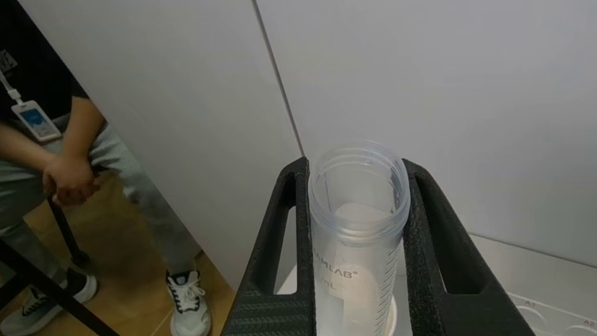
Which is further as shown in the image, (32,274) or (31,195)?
(31,195)

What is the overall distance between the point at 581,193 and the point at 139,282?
151.0 centimetres

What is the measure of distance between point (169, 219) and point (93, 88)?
1.578ft

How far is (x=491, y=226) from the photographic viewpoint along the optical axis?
384 millimetres

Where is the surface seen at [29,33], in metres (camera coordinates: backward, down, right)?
(-1.045, -0.336, -0.674)

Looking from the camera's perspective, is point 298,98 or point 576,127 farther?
point 298,98

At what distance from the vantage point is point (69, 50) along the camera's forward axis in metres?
0.585

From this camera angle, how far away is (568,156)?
28.8cm

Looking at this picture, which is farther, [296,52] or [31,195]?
[31,195]

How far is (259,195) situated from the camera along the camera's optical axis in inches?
24.44

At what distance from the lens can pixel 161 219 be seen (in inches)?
41.08

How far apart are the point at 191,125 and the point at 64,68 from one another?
764 mm

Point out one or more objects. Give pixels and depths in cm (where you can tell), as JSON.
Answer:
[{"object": "clear test tube", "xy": [357, 241]}, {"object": "person", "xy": [23, 149], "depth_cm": 110.5}]

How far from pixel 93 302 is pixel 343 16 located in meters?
1.547

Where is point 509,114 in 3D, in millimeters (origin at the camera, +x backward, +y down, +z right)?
(-292, -40, 159)

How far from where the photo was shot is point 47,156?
1116 mm

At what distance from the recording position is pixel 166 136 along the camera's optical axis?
0.634 m

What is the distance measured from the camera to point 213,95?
48.1 cm
